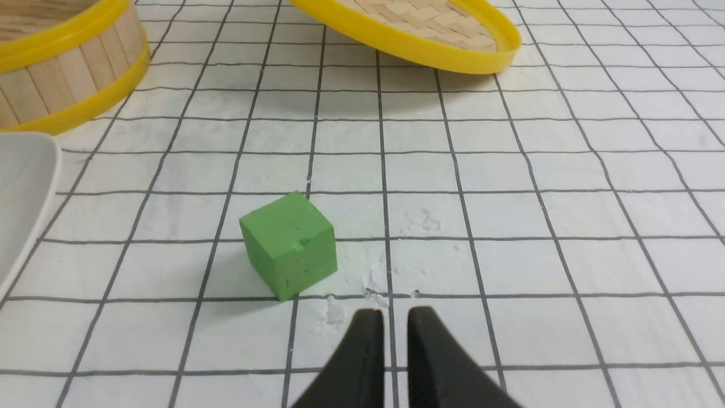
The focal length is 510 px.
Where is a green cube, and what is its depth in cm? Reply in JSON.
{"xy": [288, 233], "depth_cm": 24.5}
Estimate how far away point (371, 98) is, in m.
0.398
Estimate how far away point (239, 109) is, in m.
0.385
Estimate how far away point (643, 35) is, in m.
0.480
